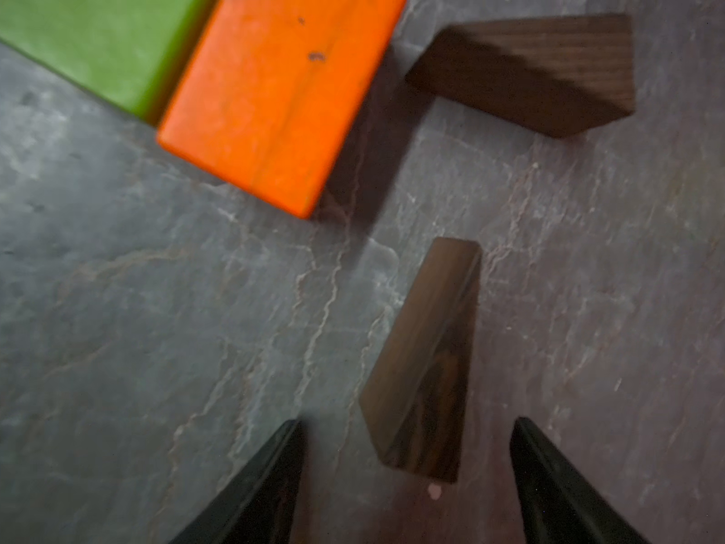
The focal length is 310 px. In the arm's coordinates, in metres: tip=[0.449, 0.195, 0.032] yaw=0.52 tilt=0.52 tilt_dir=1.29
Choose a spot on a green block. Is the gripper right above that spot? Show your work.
Green block: at (121, 46)
Spot straight below the gripper: (404, 440)
Offset right in the picture ≈ -0.058 m
Offset up in the picture ≈ 0.090 m
Picture right, in the arm's axes = (cos(yaw), sin(yaw)) = (cos(0.52), sin(0.52)) = (0.868, 0.497)
Picture up, in the arm's axes = (-sin(yaw), cos(yaw)) = (-0.497, 0.868)
Move = offset right · picture right + offset up · picture up = -0.058 · (0.868, 0.497) + 0.090 · (-0.497, 0.868) = (-0.095, 0.049) m
Goal = tip + move = (0.449, 0.195) + (-0.095, 0.049) = (0.354, 0.244) m
Distance to move = √((-0.095)² + 0.049²) = 0.107 m
Lined up (within 0.02 m)? 0.107 ≥ 0.02, so no
